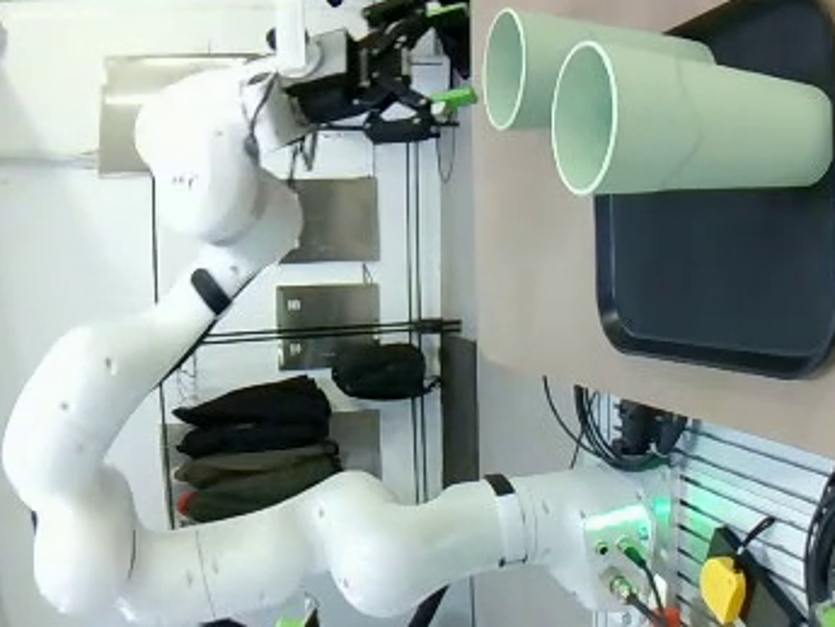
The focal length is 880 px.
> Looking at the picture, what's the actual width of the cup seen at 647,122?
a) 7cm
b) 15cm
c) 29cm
a)
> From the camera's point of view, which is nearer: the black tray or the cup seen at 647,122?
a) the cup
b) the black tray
a)
